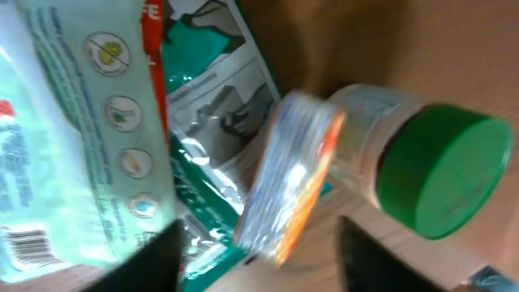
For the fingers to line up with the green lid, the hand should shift 0.078 meters right.
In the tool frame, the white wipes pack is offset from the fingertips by 0.063 meters left, 0.035 meters up and 0.011 meters forward.
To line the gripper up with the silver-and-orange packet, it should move 0.014 meters right and 0.009 meters up.
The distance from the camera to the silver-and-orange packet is 0.117 meters.
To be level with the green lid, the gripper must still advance 0.026 meters.
